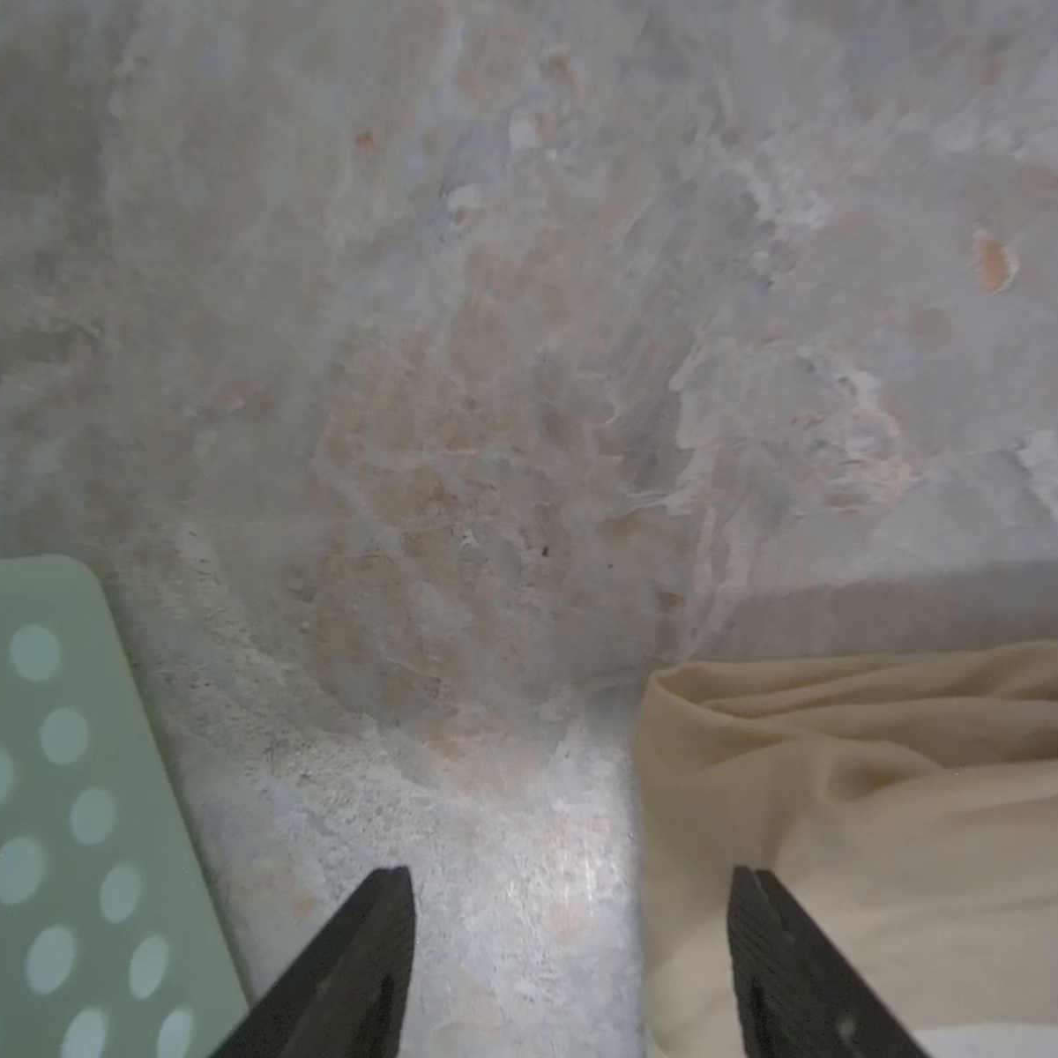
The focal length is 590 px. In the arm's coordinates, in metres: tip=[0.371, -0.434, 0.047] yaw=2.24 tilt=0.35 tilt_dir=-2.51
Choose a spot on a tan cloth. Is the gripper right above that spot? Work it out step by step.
Tan cloth: at (1035, 823)
Where the gripper would land: (582, 778)
Gap right in the image: about 0.083 m
Gap up in the image: about 0.000 m
Image right, in the arm's axes = (cos(yaw), sin(yaw)) = (cos(2.24), sin(2.24)) = (-0.620, 0.784)
Image up, in the arm's axes = (-sin(yaw), cos(yaw)) = (-0.784, -0.620)
Move = gap right * image right + gap up * image up = 0.083 * (-0.620, 0.784) + 0.000 * (-0.784, -0.620) = (-0.051, 0.065) m
Goal = tip + move = (0.371, -0.434) + (-0.051, 0.065) = (0.320, -0.369) m
Distance to move = sqrt((-0.051)^2 + 0.065^2) = 0.083 m
Lined up (within 0.02 m)? 0.083 >= 0.02, so no
